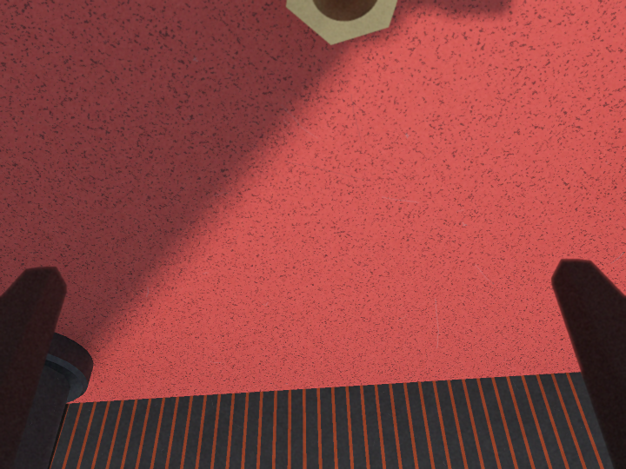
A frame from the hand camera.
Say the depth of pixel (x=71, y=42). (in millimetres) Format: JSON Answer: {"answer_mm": 226}
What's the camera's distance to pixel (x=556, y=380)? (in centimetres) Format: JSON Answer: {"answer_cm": 72.8}
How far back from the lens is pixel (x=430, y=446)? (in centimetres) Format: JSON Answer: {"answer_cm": 68.6}
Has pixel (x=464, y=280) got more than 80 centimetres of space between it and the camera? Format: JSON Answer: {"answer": false}
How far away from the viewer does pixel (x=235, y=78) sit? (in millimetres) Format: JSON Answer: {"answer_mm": 239}
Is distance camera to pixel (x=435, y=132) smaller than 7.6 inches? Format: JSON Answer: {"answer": false}
